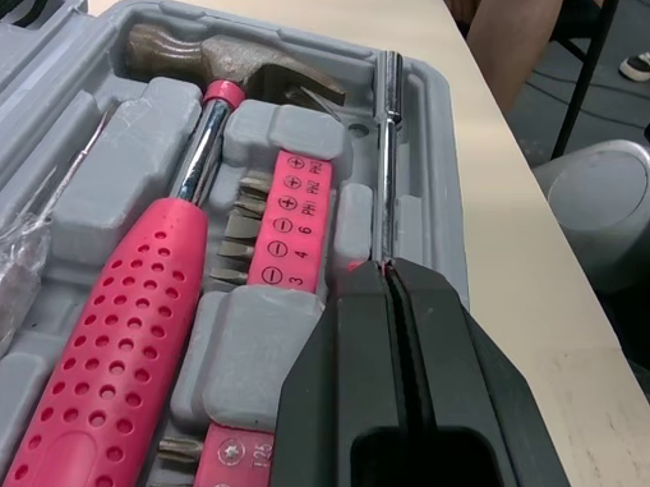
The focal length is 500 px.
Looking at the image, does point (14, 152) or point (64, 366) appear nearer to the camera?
point (64, 366)

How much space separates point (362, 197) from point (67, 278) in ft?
0.24

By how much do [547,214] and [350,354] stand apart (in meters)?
0.13

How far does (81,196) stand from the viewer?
0.12 metres

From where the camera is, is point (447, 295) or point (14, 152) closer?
point (447, 295)

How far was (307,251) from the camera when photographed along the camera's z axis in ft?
0.39

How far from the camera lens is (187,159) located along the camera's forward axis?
134mm

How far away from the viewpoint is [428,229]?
0.13 metres

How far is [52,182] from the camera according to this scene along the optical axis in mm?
124

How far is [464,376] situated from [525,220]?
0.12 metres

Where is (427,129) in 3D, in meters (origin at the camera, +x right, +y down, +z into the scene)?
(0.032, -0.036, 0.158)

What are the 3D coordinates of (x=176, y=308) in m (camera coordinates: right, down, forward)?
(-0.031, 0.014, 0.106)

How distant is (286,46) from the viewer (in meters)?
0.17

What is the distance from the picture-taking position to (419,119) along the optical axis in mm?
162

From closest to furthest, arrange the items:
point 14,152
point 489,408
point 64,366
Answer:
point 489,408 → point 64,366 → point 14,152

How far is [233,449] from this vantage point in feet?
0.30

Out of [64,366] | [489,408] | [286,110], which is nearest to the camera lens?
[489,408]

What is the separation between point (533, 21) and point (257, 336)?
0.86 meters

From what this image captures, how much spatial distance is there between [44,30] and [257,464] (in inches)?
5.61

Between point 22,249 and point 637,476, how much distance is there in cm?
14.8

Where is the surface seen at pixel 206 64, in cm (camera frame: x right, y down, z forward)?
(-3.8, -5.7, 16.2)

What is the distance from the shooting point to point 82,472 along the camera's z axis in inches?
3.31

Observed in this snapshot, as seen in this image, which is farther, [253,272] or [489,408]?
[253,272]
